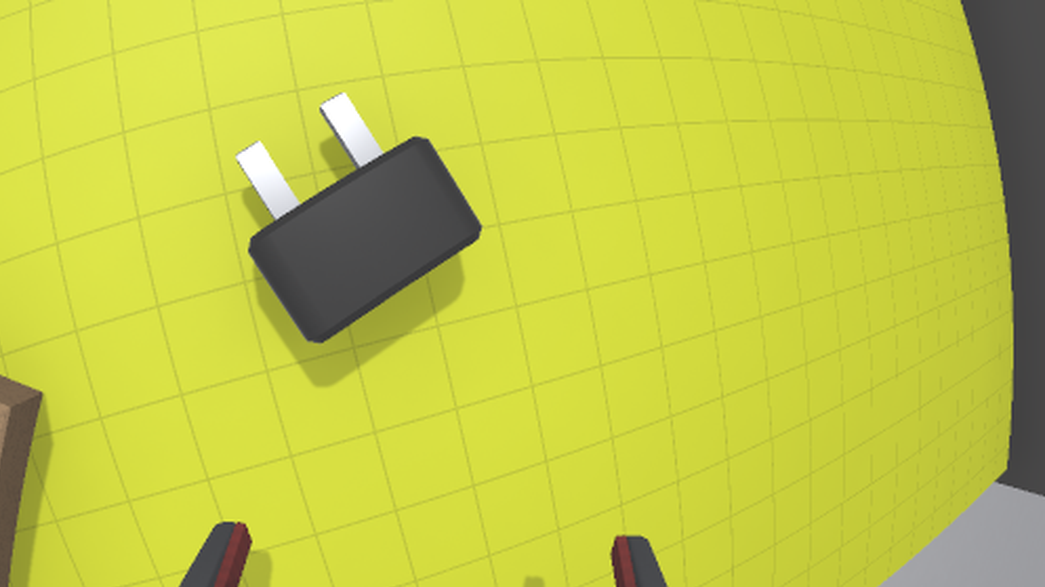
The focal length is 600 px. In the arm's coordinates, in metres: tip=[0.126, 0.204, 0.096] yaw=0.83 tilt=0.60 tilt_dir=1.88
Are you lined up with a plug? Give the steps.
Plug: pixel (356, 226)
Where the gripper would land, going straight down: (383, 475)
Offset right in the image: about -0.010 m
Offset up in the image: about 0.060 m
Image right, in the arm's axes = (cos(yaw), sin(yaw)) = (cos(0.83), sin(0.83)) = (0.675, 0.738)
Image up, in the arm's axes = (-sin(yaw), cos(yaw)) = (-0.738, 0.675)
Move = offset right * image right + offset up * image up = -0.010 * (0.675, 0.738) + 0.060 * (-0.738, 0.675) = (-0.051, 0.033) m
Target = tip + move = (0.126, 0.204) + (-0.051, 0.033) = (0.075, 0.237) m
Length of the move = sqrt((-0.051)^2 + 0.033^2) = 0.061 m
Lined up (within 0.02 m)? 0.061 >= 0.02, so no
